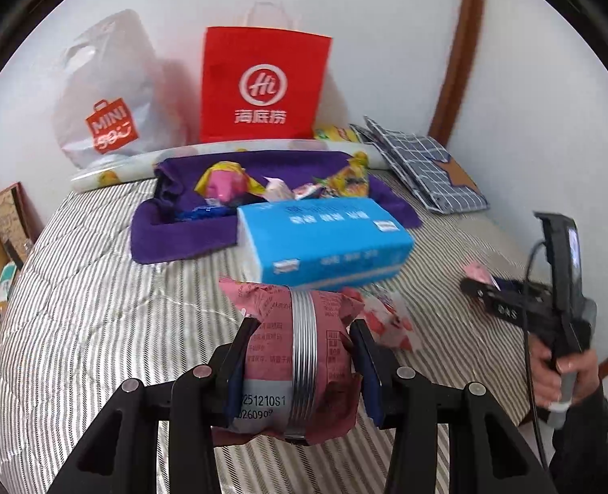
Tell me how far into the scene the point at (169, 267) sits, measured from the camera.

9.0 in

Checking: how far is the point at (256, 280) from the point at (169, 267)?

4.4 in

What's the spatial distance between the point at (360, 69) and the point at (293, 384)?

26.6 in

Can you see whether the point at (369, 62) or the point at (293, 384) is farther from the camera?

the point at (369, 62)

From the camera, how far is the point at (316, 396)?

3.2 in

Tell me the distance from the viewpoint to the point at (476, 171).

23.0 in

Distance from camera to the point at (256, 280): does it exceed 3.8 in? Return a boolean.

true

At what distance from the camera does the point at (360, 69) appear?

19.9 in

